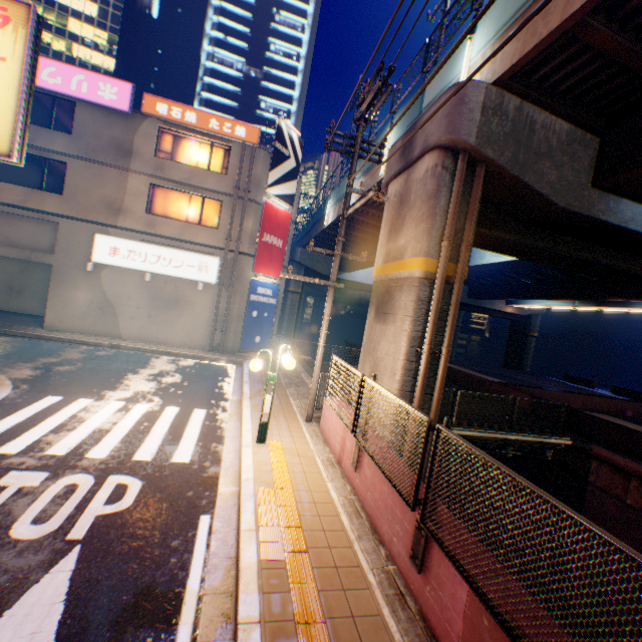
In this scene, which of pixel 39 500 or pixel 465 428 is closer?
pixel 39 500

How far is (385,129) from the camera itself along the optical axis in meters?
14.1

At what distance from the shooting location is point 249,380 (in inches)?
515

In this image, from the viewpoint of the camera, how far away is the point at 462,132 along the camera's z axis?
756cm

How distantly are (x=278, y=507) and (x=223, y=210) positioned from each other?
16218 mm

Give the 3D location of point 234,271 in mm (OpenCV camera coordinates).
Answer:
(-4815, -2755, 17812)

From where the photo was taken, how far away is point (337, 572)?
4199 millimetres

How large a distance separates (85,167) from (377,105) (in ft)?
51.1

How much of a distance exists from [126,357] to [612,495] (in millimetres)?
19355

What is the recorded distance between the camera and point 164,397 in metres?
10.1

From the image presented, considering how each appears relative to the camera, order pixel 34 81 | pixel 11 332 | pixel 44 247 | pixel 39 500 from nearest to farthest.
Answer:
pixel 39 500, pixel 34 81, pixel 11 332, pixel 44 247

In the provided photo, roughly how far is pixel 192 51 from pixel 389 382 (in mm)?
52805

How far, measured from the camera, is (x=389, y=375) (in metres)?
8.70

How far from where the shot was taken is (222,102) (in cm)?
4303

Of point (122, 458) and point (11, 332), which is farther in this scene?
point (11, 332)

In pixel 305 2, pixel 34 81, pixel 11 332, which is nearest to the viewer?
pixel 34 81

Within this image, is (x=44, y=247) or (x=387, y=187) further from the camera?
(x=44, y=247)

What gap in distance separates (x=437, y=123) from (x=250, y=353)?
1517 cm

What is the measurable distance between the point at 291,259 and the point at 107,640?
104 ft

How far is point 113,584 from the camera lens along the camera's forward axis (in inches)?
147

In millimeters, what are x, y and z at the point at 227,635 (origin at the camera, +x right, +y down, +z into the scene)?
(-986, 3305, 3373)

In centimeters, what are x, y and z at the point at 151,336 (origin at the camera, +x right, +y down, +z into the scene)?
(-919, 85, 1745)

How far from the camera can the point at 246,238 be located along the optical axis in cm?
1819
